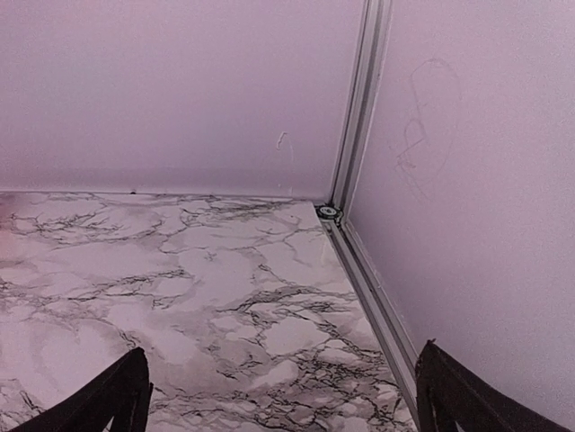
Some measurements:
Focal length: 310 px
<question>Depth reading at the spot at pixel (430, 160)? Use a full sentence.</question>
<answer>The photo places the spot at pixel (430, 160) at a depth of 0.304 m.</answer>
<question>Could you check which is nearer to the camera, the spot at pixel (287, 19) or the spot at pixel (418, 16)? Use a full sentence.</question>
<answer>Between the spot at pixel (287, 19) and the spot at pixel (418, 16), the one more in the foreground is the spot at pixel (418, 16).</answer>
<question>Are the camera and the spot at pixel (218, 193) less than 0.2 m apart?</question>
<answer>no</answer>
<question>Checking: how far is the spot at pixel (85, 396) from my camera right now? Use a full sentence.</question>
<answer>In camera coordinates, the spot at pixel (85, 396) has a depth of 0.060 m.</answer>
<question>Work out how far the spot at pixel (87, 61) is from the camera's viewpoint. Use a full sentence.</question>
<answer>The spot at pixel (87, 61) lies at roughly 0.365 m from the camera.</answer>
